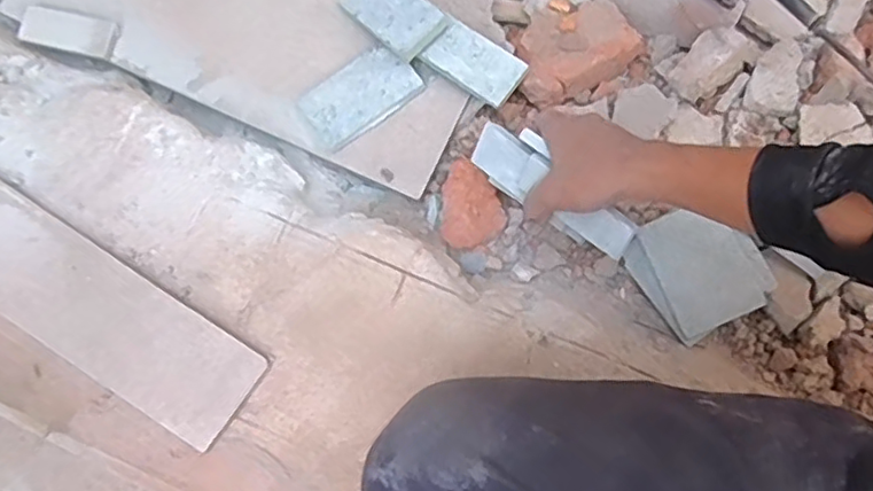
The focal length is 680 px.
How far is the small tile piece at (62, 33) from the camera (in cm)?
60.2
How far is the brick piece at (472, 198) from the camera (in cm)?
59.3
